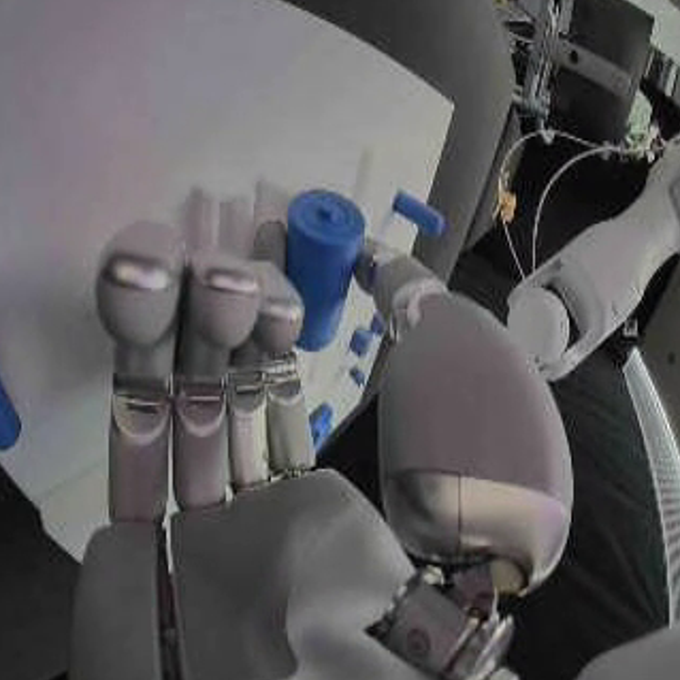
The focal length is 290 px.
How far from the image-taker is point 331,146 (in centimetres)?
14.7

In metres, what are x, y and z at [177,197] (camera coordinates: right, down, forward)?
(-0.063, -0.044, 0.094)

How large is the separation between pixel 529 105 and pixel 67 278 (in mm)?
1302

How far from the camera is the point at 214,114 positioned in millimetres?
89

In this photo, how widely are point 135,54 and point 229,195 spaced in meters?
0.06

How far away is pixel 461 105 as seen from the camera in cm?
27.6

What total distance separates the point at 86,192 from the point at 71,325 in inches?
1.67

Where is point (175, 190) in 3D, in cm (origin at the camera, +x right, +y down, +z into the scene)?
(-6.3, -4.6, 9.2)

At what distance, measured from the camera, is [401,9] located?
13.6 cm

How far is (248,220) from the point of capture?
0.13m

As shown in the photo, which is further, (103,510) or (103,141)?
(103,510)

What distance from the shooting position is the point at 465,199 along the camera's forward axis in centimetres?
47.5

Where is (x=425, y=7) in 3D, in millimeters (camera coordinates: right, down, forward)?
(70, -196, 151)

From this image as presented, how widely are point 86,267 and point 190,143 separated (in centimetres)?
5.5

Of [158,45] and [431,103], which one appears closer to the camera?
[158,45]

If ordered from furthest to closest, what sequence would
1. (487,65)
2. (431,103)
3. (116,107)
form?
(487,65), (431,103), (116,107)

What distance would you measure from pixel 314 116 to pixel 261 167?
0.123ft

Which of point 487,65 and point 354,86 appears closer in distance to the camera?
point 354,86

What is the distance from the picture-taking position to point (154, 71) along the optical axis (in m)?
0.06

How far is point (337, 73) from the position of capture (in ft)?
0.41

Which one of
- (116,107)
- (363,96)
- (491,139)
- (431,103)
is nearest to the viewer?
(116,107)

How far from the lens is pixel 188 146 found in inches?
3.45

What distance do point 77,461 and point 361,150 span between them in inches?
8.72
